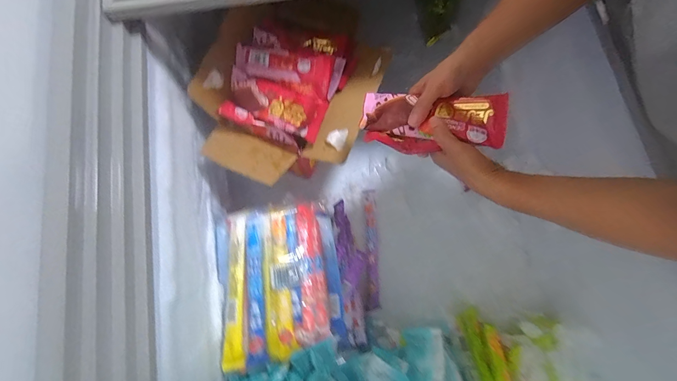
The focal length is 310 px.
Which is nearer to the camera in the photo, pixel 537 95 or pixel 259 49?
pixel 259 49

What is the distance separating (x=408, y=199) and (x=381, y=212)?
74 millimetres

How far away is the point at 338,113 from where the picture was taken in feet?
1.952

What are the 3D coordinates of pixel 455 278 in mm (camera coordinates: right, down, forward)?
(269, 202, 716)

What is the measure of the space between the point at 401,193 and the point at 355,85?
0.933 ft

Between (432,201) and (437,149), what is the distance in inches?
12.92

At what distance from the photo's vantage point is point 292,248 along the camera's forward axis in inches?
22.44

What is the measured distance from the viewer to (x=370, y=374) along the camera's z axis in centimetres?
50.5

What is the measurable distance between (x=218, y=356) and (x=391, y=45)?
2.735 feet

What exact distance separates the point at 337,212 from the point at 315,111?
0.235m

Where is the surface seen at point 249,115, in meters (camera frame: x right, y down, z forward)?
(-0.165, -0.140, 0.576)

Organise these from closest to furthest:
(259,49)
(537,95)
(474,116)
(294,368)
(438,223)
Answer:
(474,116)
(294,368)
(259,49)
(537,95)
(438,223)

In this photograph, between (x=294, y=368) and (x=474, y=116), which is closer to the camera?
(x=474, y=116)

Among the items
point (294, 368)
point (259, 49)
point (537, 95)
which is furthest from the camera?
point (537, 95)

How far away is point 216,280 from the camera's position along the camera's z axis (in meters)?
0.566

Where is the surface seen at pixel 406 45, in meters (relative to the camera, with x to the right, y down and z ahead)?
(0.188, -0.400, 0.861)

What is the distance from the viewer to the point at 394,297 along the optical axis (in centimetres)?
70.6

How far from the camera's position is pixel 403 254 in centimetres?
73.9

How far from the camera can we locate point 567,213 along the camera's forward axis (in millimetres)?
336

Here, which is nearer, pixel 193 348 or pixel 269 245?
pixel 193 348

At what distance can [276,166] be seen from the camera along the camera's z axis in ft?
1.859

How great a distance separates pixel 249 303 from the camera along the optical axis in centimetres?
53.8

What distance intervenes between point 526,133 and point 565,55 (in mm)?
155
